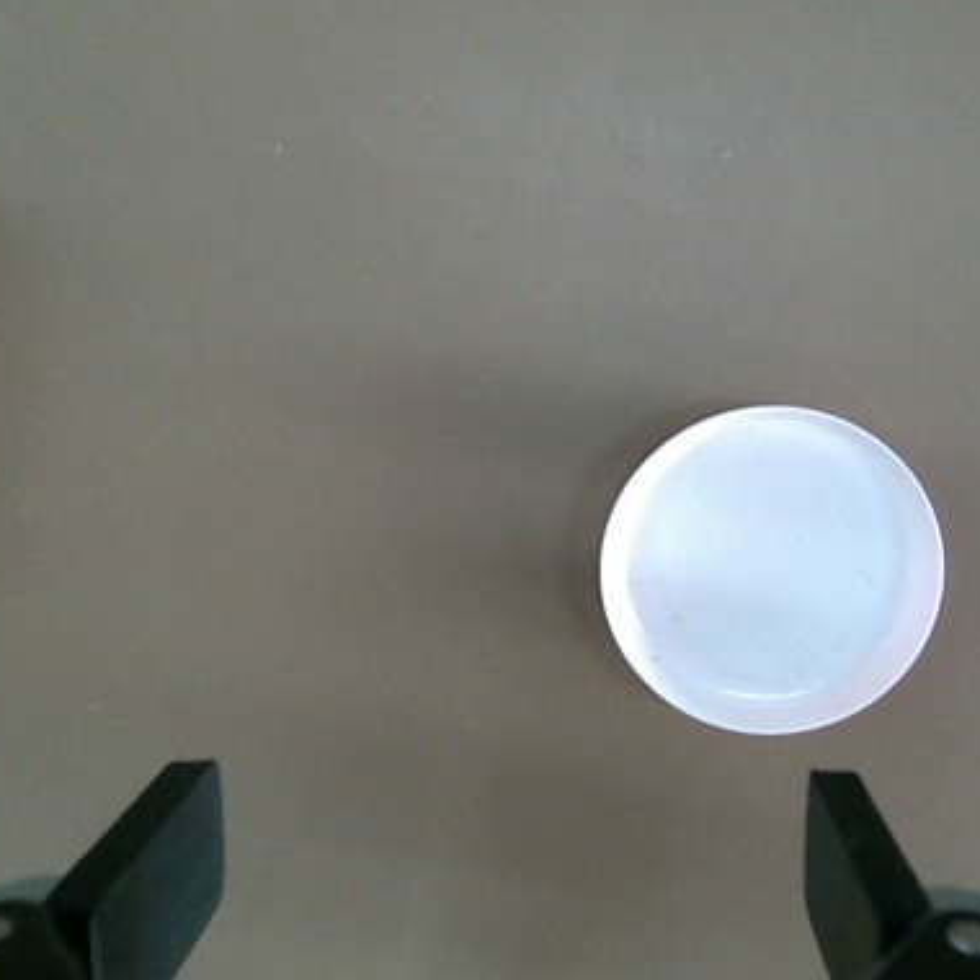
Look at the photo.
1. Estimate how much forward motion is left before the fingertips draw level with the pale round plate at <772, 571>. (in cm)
38.6 centimetres
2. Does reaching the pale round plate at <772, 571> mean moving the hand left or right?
right
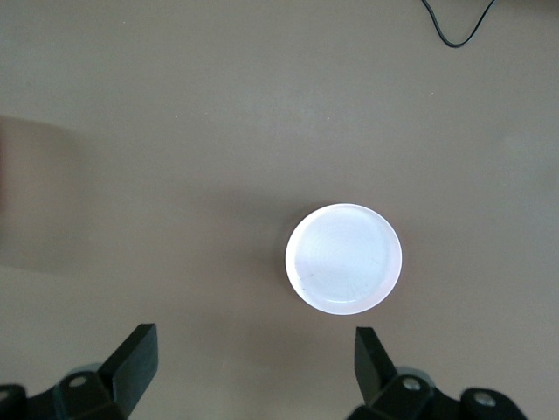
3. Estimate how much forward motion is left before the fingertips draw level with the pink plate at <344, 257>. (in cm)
38.6 centimetres
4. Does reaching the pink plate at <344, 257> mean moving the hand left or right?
right
